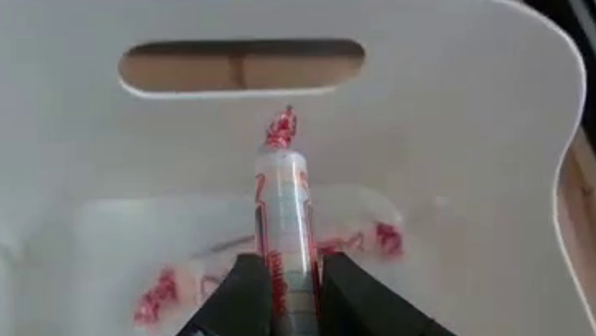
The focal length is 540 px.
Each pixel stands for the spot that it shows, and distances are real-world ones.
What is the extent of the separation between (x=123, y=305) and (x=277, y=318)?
0.063 m

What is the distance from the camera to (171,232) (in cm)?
15.9

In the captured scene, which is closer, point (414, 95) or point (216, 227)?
point (414, 95)

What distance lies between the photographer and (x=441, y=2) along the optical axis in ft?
0.394

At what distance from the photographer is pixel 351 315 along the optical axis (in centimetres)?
7.9

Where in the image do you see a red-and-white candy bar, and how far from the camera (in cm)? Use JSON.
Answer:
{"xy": [285, 187], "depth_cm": 12.1}

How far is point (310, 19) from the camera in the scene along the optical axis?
116mm

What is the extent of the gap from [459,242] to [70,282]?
110 mm

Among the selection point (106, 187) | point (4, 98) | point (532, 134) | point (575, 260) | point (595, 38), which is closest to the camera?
point (4, 98)

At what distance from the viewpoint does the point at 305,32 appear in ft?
0.387

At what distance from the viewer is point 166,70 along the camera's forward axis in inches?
7.64

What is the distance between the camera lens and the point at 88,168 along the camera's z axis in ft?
0.465

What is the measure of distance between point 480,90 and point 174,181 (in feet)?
0.281

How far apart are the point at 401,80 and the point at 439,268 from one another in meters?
0.062

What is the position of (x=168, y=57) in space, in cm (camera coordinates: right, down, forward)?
(-4.8, -4.1, 19.6)

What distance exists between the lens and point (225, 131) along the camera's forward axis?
142 millimetres

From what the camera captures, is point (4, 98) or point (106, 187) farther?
point (106, 187)

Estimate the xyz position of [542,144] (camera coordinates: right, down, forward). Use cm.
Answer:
(5.5, -0.5, 12.7)
